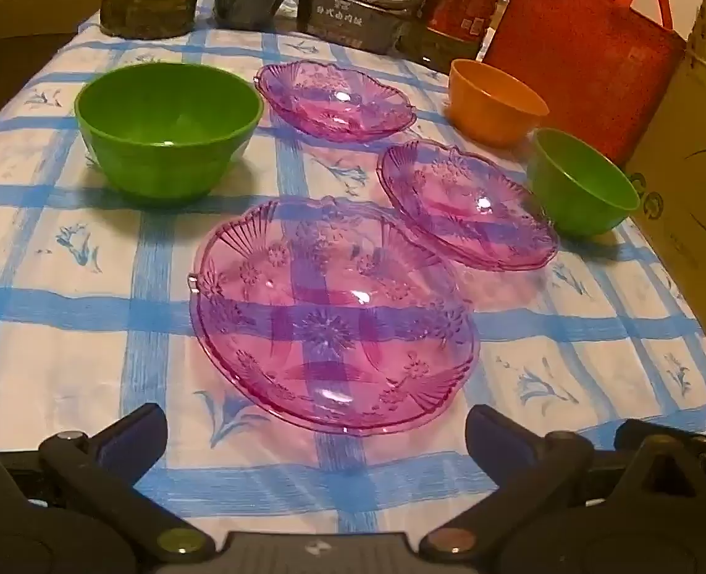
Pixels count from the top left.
(1) What distance is the spot at pixel [558, 369] from the camera at?
Solution: 34.2 centimetres
(2) From the camera's point of view, is the green bowl at [168, 130] more than 80 centimetres away? Return a boolean.
Solution: false
(3) Quick one: depth of the spot at pixel [28, 243]?
Solution: 27.2 centimetres
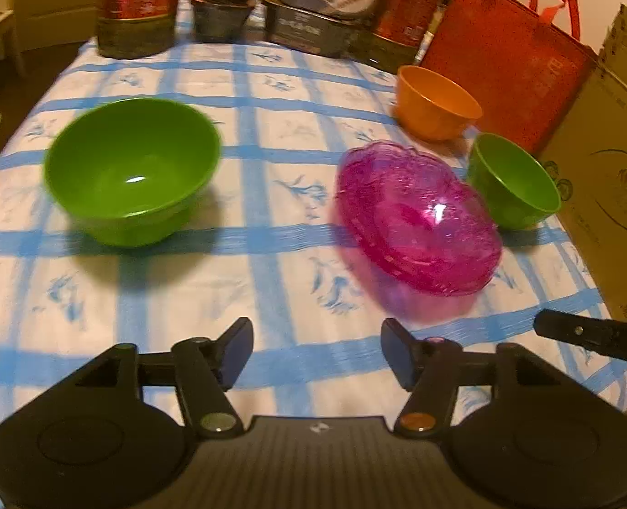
(4) What distance is the spot at pixel [198, 211] from the camera at?
Solution: 29.9 centimetres
(5) From the camera's point of view, is the big green plastic bowl at [134, 172] more than 20 centimetres away? Return a boolean.
Solution: true
(6) Quick one: depth of the red tote bag at [506, 58]?
Solution: 47.6 centimetres
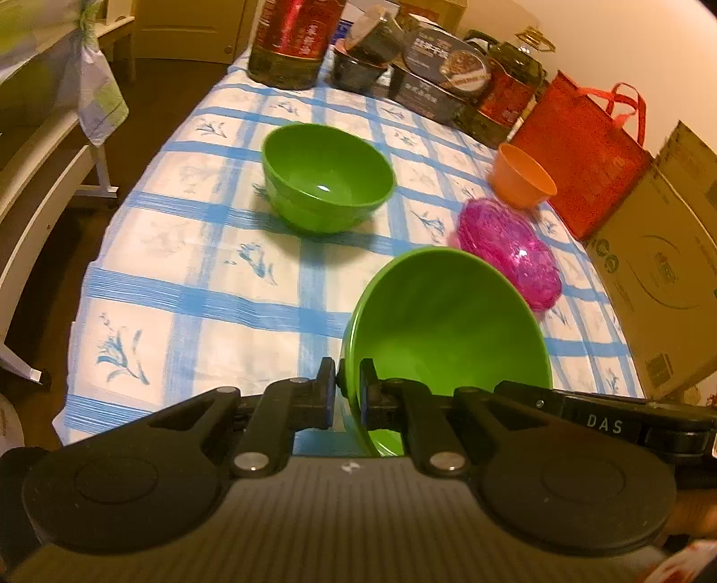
(7) What distance is the spot at pixel [211, 428] from the camera at?
Solution: 7.0 centimetres
(8) From the camera's point of view, is the spot at pixel [208, 421] more than 9.9 centimetres away? Return a boolean.
Solution: false
(9) Quick one: depth of the blue-checked tablecloth at [188, 278]?
Solution: 28.2 centimetres
